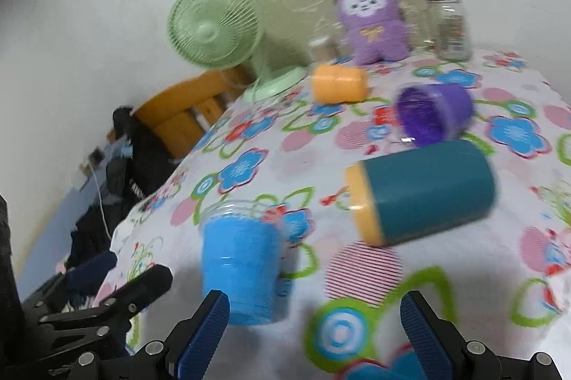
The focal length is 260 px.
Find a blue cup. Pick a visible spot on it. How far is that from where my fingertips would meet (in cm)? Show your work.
Where the fingertips would meet: at (316, 297), depth ≈ 12.9 cm
Blue cup: at (240, 267), depth ≈ 17.4 cm
Forward = object depth - fingertip depth = 17.4 - 12.9 = 4.5 cm
Right of the fingertips ≈ -5.2 cm
Down from the fingertips ≈ -0.7 cm
Total distance = √(forward² + right² + down²) = √(4.5² + (-5.2)² + (-0.7)²) = 6.9 cm
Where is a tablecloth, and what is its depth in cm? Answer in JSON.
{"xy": [465, 274], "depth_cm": 16.2}
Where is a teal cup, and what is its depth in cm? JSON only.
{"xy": [422, 191], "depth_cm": 16.1}
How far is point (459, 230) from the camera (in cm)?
18.4
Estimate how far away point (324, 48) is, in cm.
52.6
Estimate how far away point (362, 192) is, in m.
0.170
